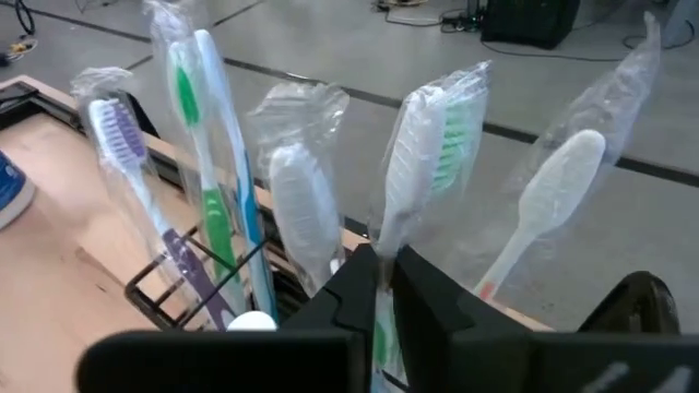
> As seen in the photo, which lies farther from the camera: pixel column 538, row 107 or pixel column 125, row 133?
That would be pixel column 538, row 107.
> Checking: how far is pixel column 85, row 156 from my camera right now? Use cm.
It's roughly 42.3cm from the lens.
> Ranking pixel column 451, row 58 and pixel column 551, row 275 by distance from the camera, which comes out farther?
That would be pixel column 451, row 58.
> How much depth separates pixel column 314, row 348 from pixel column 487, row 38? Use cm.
Around 232.7cm, I think.
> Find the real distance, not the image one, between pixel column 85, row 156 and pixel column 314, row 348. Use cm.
Straight line: 50.3cm.
